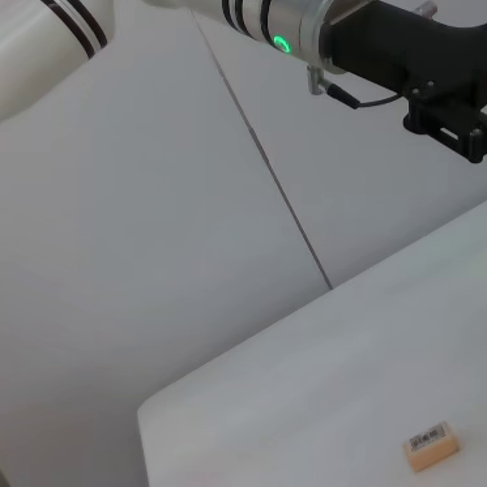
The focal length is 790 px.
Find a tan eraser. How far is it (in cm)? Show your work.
Pixel: (435, 444)
Opposite edges: (407, 459), (453, 435)
Size in the image = √((453 - 407)² + (459 - 435)²) = 52 px
Actual size ≈ 3.2 cm
Distance from the camera = focal length × actual size / size in the image = 790 × 3.2 / 52 = 48.6 cm
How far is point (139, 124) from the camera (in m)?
0.871
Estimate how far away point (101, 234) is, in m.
0.860
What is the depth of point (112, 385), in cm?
86.3
